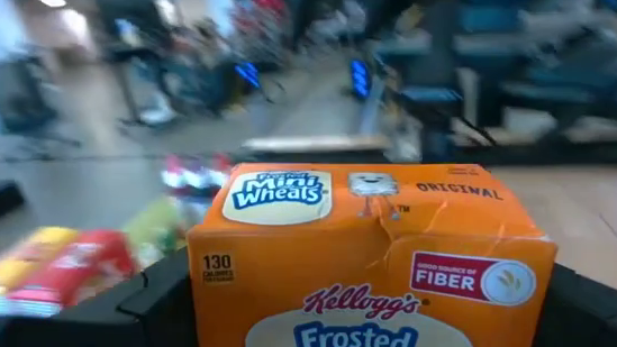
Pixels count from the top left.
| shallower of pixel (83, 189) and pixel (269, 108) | Pixel (83, 189) |
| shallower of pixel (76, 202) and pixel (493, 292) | Pixel (493, 292) |
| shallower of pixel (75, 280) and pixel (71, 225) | Pixel (75, 280) |
